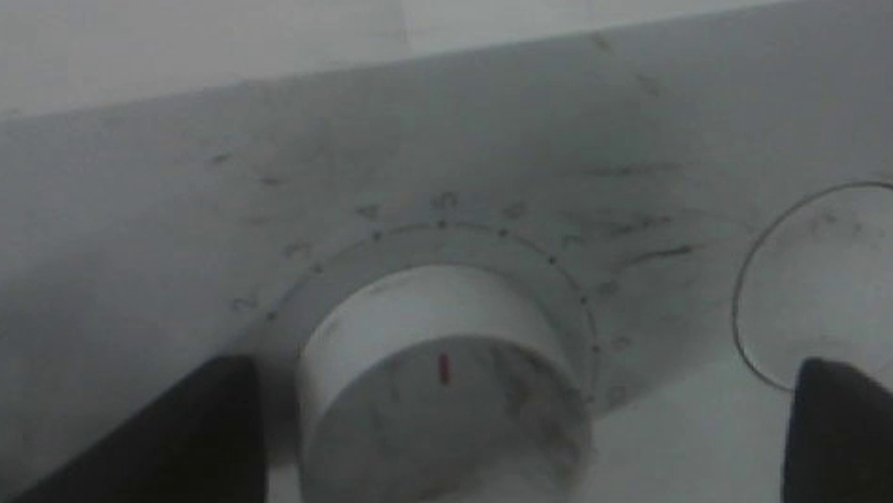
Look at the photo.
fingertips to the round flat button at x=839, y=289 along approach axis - 25 millimeters.
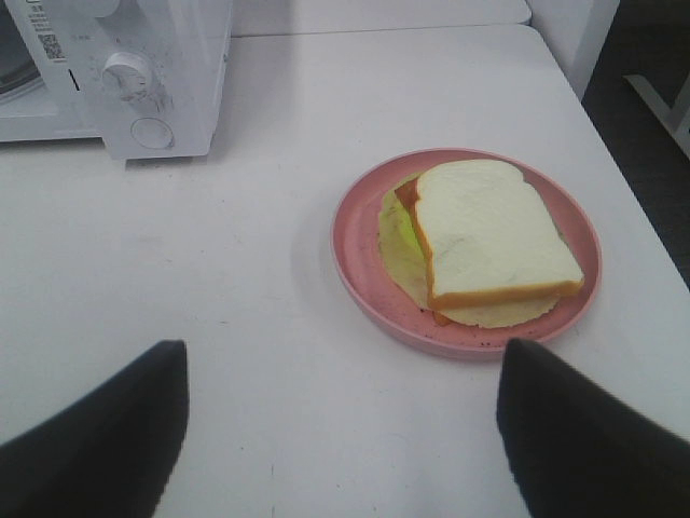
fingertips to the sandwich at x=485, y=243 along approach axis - 270 millimeters.
